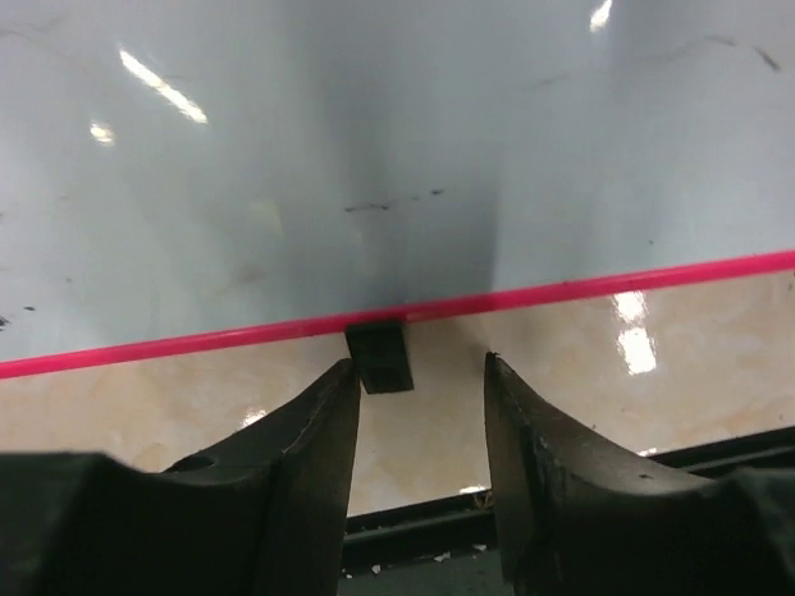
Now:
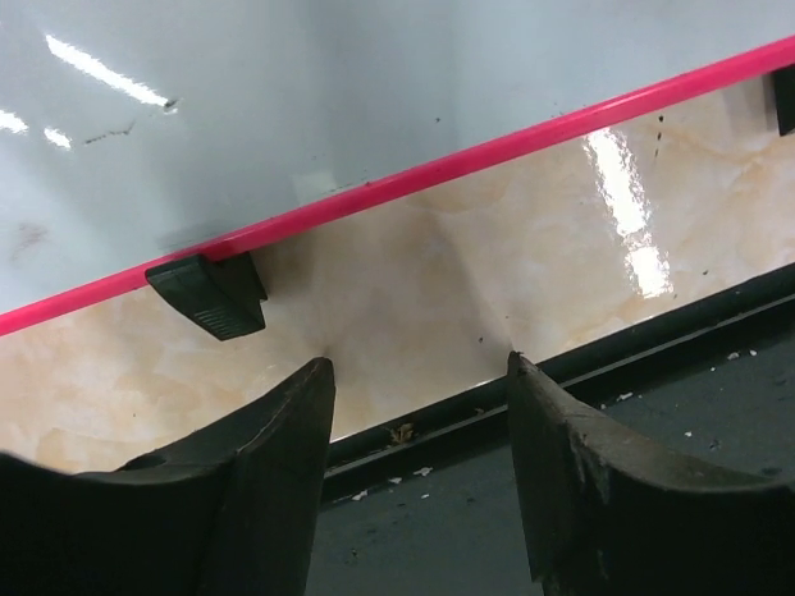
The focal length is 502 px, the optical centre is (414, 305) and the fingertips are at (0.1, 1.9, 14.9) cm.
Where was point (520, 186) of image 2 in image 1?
[665, 298]
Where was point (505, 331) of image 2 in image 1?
[618, 422]
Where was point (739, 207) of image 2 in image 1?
out of view
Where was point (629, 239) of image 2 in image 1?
[749, 359]
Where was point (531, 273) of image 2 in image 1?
[655, 373]
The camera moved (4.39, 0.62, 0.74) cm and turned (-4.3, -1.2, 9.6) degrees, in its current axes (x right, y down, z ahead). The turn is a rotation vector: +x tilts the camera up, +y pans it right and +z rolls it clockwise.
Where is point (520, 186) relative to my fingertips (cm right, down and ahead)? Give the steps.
Match in image 1: (665, 298)
Lens distortion: small
Without the rotation = (665, 298) rotated by (4.3, 1.2, -9.6) degrees = (672, 217)
Disparity in x = 672 − 520 = 152 px
Pixels from centre = 672 − 414 = 258 px
Depth = (focal length × move right − pixels from centre × move ahead) ÷ disparity = (502 × 4.39 − 258 × 0.74) ÷ 152 = (2203.78 − 190.92) ÷ 152 = 2012.86 ÷ 152 = 13.2 cm
Right of the camera = (x − centre x) × depth ÷ focal length = (520 − 414) × 13.2 ÷ 502 = 2.8 cm
Down from the camera = (y − centre y) × depth ÷ focal length = (186 − 305) × 13.2 ÷ 502 = -3.1 cm
Offset = (right, down, depth) − fingertips = (2.8, -3.1, 13.2) − (0.1, 1.9, 14.9) = (2.7, -5.0, -1.7) cm
Between the fingers? no
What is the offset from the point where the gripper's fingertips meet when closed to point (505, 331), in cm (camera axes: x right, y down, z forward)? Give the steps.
Match in image 1: (618, 422)
Lens distortion: small
Without the rotation = (618, 422) rotated by (4.3, 1.2, -9.6) degrees = (641, 348)
Disparity in x = 641 − 505 = 136 px
Pixels from centre = 641 − 414 = 227 px
Depth = (focal length × move right − pixels from centre × move ahead) ÷ disparity = (502 × 4.39 − 227 × 0.74) ÷ 136 = (2203.78 − 167.98) ÷ 136 = 2035.8 ÷ 136 = 15.0 cm
Right of the camera = (x − centre x) × depth ÷ focal length = (505 − 414) × 15.0 ÷ 502 = 2.7 cm
Down from the camera = (y − centre y) × depth ÷ focal length = (331 − 305) × 15.0 ÷ 502 = 0.8 cm
Offset = (right, down, depth) − fingertips = (2.7, 0.8, 15.0) − (0.1, 1.9, 14.9) = (2.6, -1.1, 0.1) cm
Between the fingers? maybe
